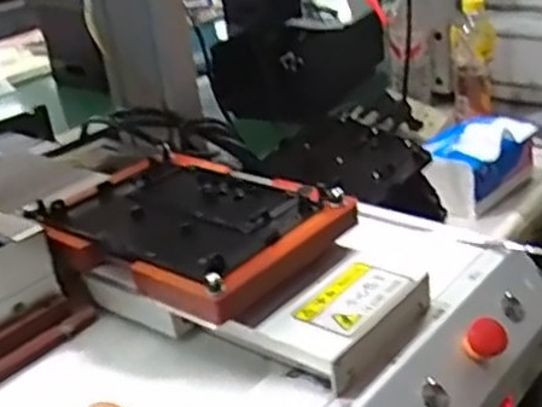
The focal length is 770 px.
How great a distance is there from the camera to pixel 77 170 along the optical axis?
0.819m

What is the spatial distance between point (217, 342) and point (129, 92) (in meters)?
0.401

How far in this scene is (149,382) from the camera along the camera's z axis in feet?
1.748

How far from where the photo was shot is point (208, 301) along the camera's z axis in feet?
1.620

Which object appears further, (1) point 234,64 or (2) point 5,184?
(1) point 234,64

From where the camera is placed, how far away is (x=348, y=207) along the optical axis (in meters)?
0.574

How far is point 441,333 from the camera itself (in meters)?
0.534

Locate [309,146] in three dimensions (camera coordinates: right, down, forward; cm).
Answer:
(4.4, -6.3, 85.8)

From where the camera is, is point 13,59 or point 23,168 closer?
point 23,168

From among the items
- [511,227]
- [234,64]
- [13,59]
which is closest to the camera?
[511,227]

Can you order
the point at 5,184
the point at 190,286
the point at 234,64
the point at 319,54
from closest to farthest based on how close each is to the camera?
the point at 190,286 < the point at 5,184 < the point at 319,54 < the point at 234,64

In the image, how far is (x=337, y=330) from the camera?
0.495m

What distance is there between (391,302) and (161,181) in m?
0.237

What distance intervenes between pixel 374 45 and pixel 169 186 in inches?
36.91

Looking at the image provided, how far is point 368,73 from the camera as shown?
1516 millimetres

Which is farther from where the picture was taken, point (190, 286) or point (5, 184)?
point (5, 184)

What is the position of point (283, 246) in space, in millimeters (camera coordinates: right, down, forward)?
(9, 30, 534)

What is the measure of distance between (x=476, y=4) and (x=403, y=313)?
2.206 feet

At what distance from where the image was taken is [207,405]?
1.682 ft

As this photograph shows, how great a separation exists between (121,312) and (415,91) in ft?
2.643

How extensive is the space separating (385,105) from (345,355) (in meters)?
0.757

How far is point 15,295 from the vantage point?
564 millimetres

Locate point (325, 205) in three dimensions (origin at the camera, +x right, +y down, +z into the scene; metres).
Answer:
(0.042, 0.002, 0.584)
